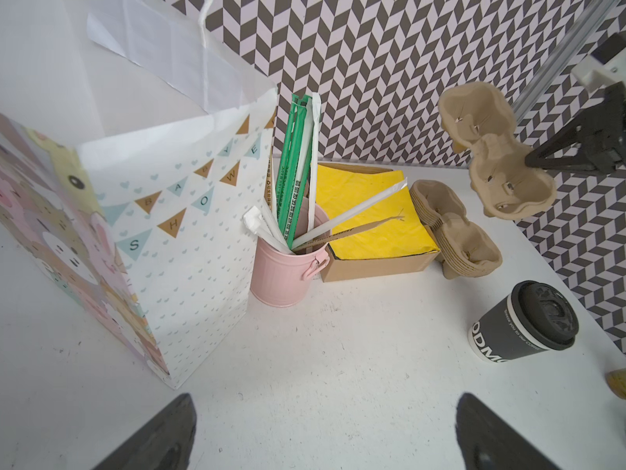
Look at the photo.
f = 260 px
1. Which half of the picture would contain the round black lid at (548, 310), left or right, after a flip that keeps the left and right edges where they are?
Right
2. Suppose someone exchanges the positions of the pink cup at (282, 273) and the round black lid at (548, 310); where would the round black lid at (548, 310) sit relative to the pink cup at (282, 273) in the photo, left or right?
Left
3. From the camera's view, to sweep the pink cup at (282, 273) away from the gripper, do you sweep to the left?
Yes
